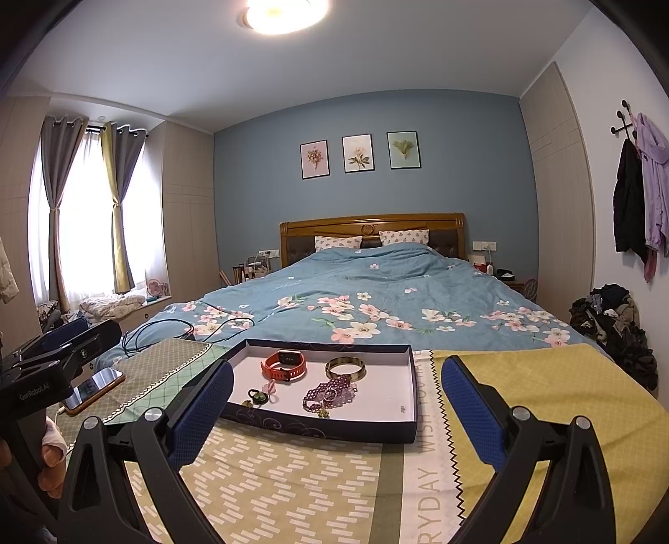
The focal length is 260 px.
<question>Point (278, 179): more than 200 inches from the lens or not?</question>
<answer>no</answer>
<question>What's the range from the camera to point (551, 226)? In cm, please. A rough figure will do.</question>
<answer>167 centimeters</answer>
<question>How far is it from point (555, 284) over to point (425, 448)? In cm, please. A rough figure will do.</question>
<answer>239 centimeters</answer>
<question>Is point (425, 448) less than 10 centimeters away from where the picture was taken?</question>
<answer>no</answer>
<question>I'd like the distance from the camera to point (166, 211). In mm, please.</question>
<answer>2095 millimeters</answer>
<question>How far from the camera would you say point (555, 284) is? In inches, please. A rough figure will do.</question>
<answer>66 inches</answer>
